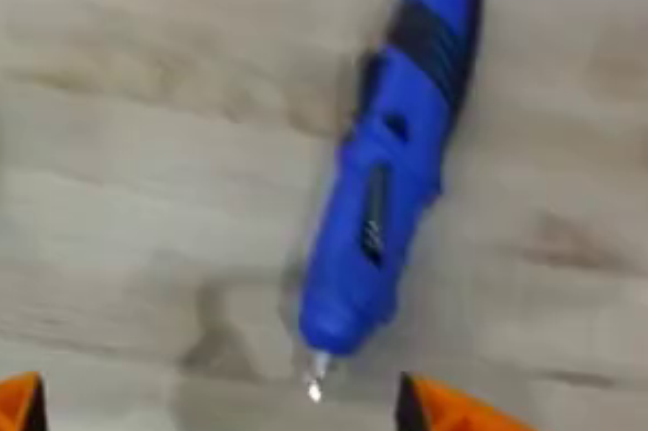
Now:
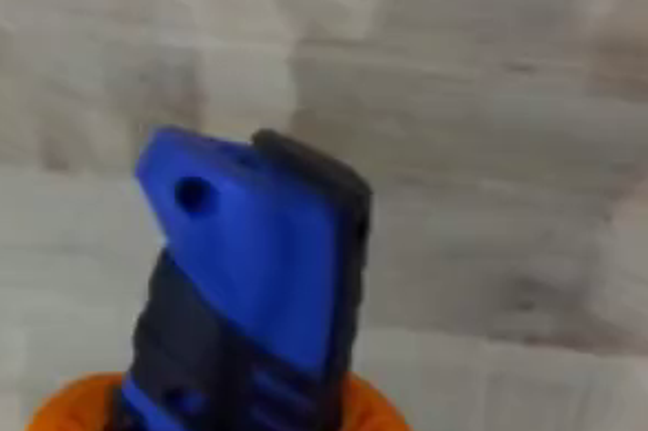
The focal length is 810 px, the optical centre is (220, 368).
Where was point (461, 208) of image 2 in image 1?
[505, 163]
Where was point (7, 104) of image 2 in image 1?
[205, 74]
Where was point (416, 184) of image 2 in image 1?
[475, 144]
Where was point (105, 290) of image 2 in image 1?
[253, 207]
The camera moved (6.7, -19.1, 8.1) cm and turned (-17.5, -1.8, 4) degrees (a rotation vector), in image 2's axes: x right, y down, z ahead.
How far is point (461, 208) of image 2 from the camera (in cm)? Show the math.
Same point in image 1: (505, 163)
Lens distortion: small
Corrected for the turn = (505, 163) rotated by (17.5, 1.8, -4) degrees = (551, -162)
Parallax in y = -162 − 208 = -370 px
Pixels from centre = -162 − 368 = -530 px
Depth = (focal length × move down − pixels from centre × move ahead) ÷ parallax = (810 × (-19.1) − (-530) × 8.1) ÷ (-370) = (-15471 − (-4293)) ÷ (-370) = -11178 ÷ (-370) = 30.2 cm
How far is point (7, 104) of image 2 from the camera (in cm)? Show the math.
Same point in image 1: (205, 74)
Lens distortion: small
Corrected for the turn = (205, 74) rotated by (17.5, 1.8, -4) degrees = (196, -251)
Parallax in y = -251 − 104 = -355 px
Pixels from centre = -251 − 368 = -619 px
Depth = (focal length × move down − pixels from centre × move ahead) ÷ parallax = (810 × (-19.1) − (-619) × 8.1) ÷ (-355) = (-15471 − (-5013.9)) ÷ (-355) = -10457.1 ÷ (-355) = 29.5 cm
